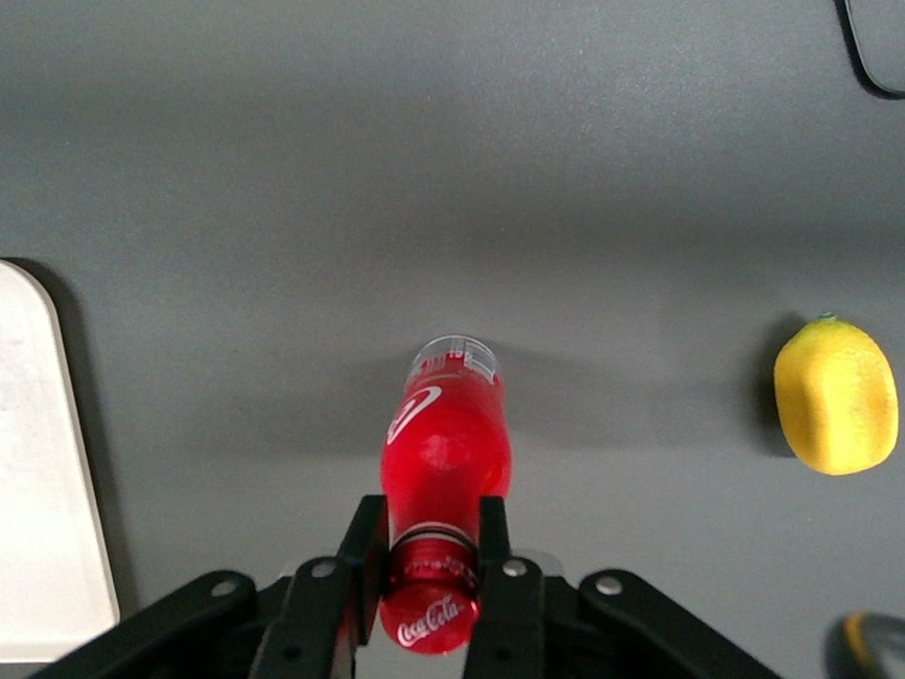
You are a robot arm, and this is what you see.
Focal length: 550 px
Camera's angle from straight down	14 degrees
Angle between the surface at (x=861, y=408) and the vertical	85 degrees
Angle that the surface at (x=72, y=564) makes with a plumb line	89 degrees
